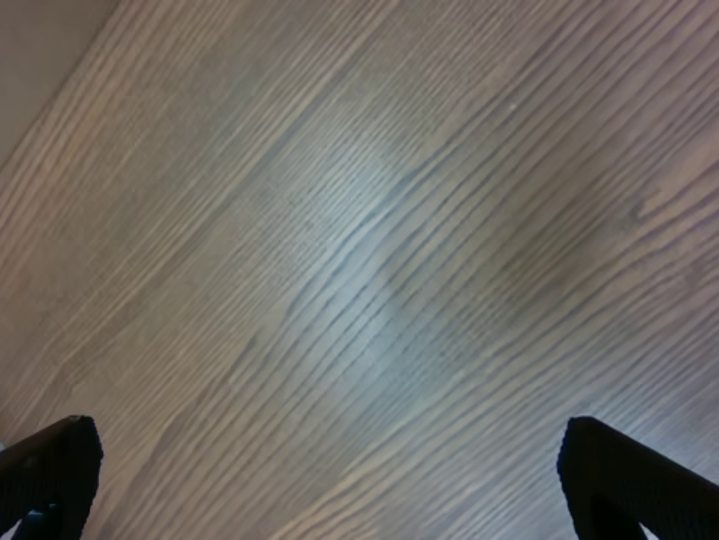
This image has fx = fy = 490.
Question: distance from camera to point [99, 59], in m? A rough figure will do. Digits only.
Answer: 0.36

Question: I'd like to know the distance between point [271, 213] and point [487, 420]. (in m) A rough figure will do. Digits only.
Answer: 0.21

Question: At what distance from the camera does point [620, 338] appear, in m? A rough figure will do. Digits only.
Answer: 0.32

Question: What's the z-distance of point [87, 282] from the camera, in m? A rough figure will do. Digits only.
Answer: 0.38

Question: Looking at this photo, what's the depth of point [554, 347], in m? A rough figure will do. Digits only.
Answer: 0.33

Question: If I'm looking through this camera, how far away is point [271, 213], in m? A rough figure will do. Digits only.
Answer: 0.35

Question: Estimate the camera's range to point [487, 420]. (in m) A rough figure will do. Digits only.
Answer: 0.34

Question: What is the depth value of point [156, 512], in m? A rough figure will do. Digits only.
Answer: 0.39

